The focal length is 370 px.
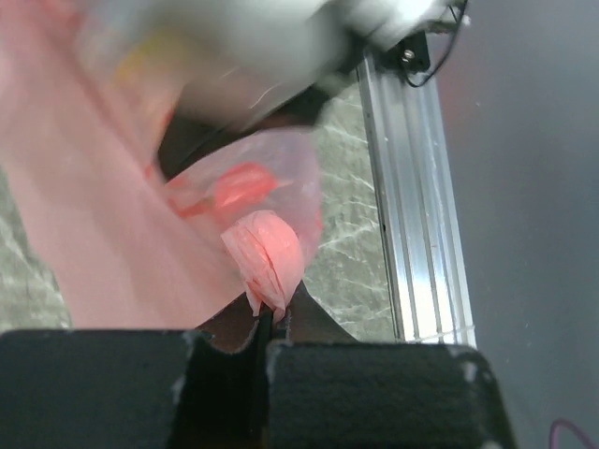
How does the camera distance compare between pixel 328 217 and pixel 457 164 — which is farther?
pixel 457 164

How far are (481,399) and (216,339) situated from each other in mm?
55

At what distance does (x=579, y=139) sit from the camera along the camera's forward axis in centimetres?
48.8

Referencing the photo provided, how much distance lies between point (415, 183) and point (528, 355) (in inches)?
9.75

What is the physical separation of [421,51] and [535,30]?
0.197m

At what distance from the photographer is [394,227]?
40.6 centimetres

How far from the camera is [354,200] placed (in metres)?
0.398

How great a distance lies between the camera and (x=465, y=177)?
43.6cm

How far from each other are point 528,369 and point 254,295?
1.505ft

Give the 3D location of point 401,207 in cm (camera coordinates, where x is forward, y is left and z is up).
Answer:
(41.1, -11.6, 2.2)

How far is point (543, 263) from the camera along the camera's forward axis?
452mm

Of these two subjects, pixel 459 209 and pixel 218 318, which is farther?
pixel 459 209

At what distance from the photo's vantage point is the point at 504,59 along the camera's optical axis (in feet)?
1.546

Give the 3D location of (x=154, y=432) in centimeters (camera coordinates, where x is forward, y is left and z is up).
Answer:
(3.0, 1.2, -1.7)

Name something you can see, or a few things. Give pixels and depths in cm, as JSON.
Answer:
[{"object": "aluminium rail", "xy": [412, 207], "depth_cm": 41.4}]

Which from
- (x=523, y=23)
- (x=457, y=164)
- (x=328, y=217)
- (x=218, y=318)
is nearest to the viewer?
(x=218, y=318)

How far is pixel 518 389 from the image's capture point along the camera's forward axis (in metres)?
0.423

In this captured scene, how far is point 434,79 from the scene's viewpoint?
0.440 meters
